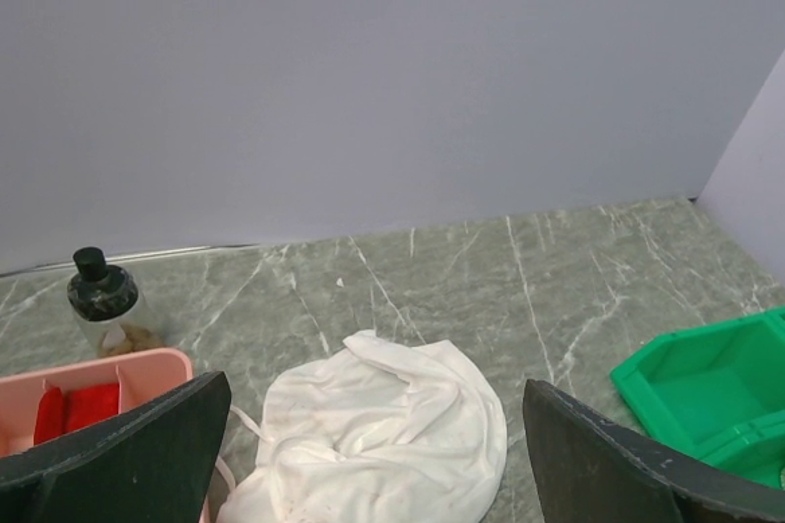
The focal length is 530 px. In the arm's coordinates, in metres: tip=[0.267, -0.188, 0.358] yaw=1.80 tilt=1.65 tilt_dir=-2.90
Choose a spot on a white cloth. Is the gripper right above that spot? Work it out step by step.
White cloth: at (381, 451)
Where the gripper would land: below the picture
Error right in the picture ≈ 0.017 m
Error up in the picture ≈ 0.165 m
Picture right, in the arm's axes = (cos(yaw), sin(yaw)) = (cos(1.80), sin(1.80)) = (-0.227, 0.974)
Picture up, in the arm's axes = (-sin(yaw), cos(yaw)) = (-0.974, -0.227)
Move = error right × picture right + error up × picture up = 0.017 × (-0.227, 0.974) + 0.165 × (-0.974, -0.227) = (-0.165, -0.021) m
New position = tip + move = (0.267, -0.188) + (-0.165, -0.021) = (0.102, -0.209) m
Length of the move = √((-0.165)² + (-0.021)²) = 0.166 m
Lined up (within 0.02 m)? 0.166 ≥ 0.02, so no
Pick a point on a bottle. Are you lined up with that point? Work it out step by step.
Bottle: at (118, 323)
Where the gripper would land: below the picture
Error right in the picture ≈ -0.245 m
Error up in the picture ≈ 0.261 m
Picture right, in the arm's axes = (cos(yaw), sin(yaw)) = (cos(1.80), sin(1.80)) = (-0.227, 0.974)
Picture up, in the arm's axes = (-sin(yaw), cos(yaw)) = (-0.974, -0.227)
Move = error right × picture right + error up × picture up = -0.245 × (-0.227, 0.974) + 0.261 × (-0.974, -0.227) = (-0.199, -0.298) m
New position = tip + move = (0.267, -0.188) + (-0.199, -0.298) = (0.068, -0.486) m
Length of the move = √((-0.199)² + (-0.298)²) = 0.358 m
Lined up (within 0.02 m)? 0.358 ≥ 0.02, so no
